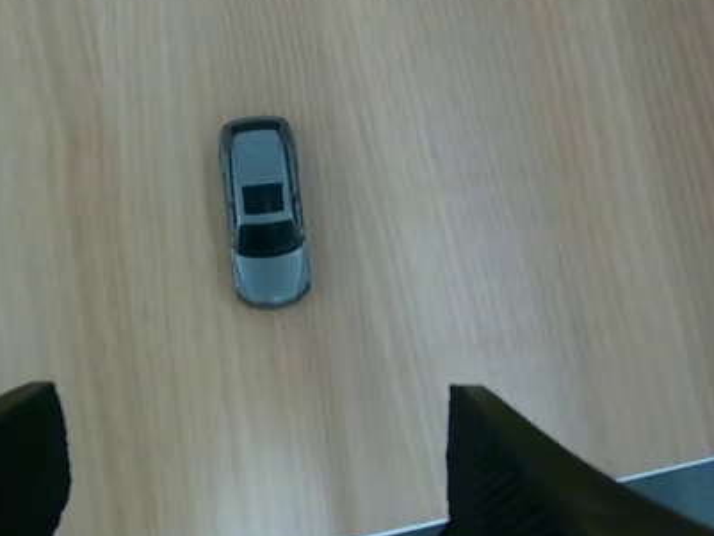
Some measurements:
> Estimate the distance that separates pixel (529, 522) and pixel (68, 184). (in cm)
around 20.9 centimeters
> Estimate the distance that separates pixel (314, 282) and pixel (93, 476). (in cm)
around 10.0 centimeters
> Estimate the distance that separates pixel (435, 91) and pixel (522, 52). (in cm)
around 4.2 centimeters
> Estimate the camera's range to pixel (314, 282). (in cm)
around 25.5 centimeters
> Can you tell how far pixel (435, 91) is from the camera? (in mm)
around 271 millimeters
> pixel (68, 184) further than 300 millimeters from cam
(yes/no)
no
